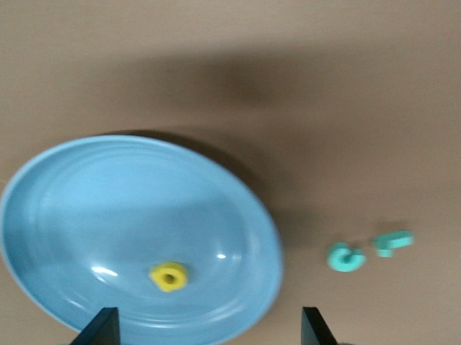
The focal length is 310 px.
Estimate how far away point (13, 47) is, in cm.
17.5
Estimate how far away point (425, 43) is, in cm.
16.8
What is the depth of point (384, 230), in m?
0.230
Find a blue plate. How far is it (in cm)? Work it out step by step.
Pixel: (92, 201)
Endpoints: (2, 193), (277, 292)
Size in pixels = √((277 − 2)² + (292 − 193)²) = 292 px
Real size ≈ 19.2 cm
Depth = focal length × real size ÷ size in pixels = 310 × 19.2 ÷ 292 = 20.4 cm
